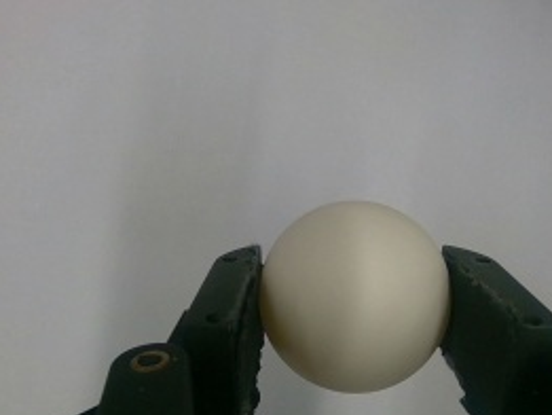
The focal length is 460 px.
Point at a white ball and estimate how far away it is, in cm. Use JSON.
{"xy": [356, 299], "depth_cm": 7.5}
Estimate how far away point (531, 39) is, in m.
0.22
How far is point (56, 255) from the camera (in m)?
0.24
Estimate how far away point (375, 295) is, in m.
0.07
